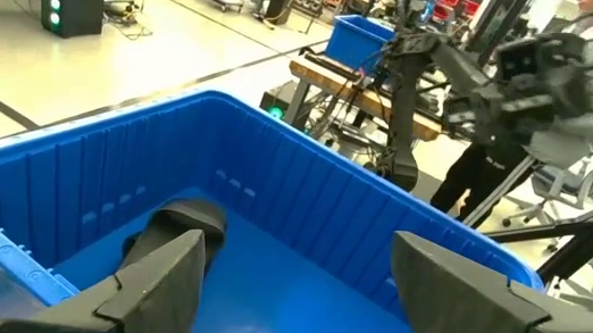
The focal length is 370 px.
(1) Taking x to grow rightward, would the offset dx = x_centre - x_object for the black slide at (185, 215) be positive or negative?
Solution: positive
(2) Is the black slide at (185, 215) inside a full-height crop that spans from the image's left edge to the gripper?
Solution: yes
